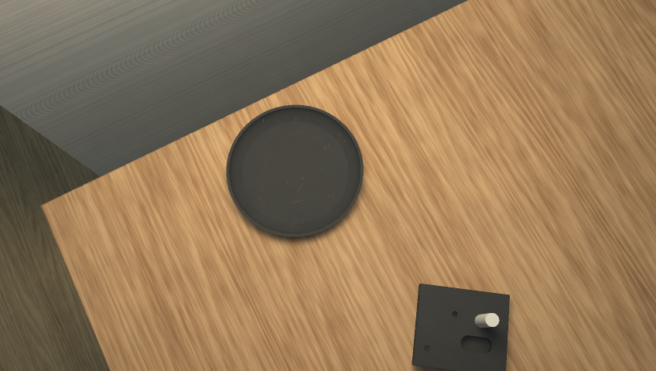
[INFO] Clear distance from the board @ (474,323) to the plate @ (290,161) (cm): 11
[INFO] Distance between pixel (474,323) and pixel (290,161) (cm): 28
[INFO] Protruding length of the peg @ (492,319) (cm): 4
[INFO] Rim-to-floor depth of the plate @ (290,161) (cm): 1
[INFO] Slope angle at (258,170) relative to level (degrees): 0
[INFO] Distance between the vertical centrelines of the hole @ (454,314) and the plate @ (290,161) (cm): 24
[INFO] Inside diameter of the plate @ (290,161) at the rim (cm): 15
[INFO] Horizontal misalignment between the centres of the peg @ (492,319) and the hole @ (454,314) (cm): 3
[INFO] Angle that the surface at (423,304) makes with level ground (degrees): 1
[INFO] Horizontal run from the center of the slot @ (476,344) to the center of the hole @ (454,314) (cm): 4
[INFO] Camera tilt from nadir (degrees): 14
